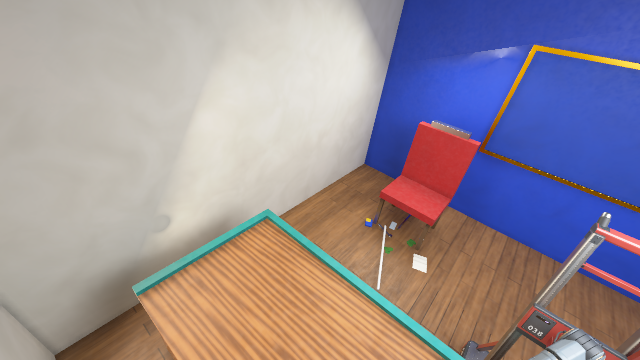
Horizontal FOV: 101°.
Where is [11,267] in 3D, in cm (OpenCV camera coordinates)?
(-172.0, 48.8, 149.1)

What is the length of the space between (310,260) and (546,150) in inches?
111.75

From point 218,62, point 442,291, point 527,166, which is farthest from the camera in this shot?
point 527,166

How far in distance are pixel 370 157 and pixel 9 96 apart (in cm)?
397.6

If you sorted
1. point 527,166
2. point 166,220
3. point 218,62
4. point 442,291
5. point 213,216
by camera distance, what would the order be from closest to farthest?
1. point 218,62
2. point 166,220
3. point 213,216
4. point 442,291
5. point 527,166

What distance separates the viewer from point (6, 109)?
1.209m

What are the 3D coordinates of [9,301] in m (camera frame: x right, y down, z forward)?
(-1.809, 0.708, 1.557)

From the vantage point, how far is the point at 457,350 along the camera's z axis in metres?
2.269

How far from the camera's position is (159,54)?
1564mm

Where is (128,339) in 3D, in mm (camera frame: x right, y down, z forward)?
(-1472, 1226, 2055)

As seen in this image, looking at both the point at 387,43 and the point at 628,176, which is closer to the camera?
the point at 628,176

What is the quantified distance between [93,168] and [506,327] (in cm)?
351.0

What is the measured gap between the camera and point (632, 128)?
7.949 ft

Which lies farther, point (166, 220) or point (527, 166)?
point (527, 166)

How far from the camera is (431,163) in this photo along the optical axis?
3.144 m

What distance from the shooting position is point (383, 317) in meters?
1.647

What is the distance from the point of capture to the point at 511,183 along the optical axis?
3.256m

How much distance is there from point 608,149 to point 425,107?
5.996 feet

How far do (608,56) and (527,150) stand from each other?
101.6 cm

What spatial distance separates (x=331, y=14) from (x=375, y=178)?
248.9 cm

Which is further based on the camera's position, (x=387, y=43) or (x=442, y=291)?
(x=387, y=43)

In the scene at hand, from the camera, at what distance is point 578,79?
8.297ft

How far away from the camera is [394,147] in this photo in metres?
4.117
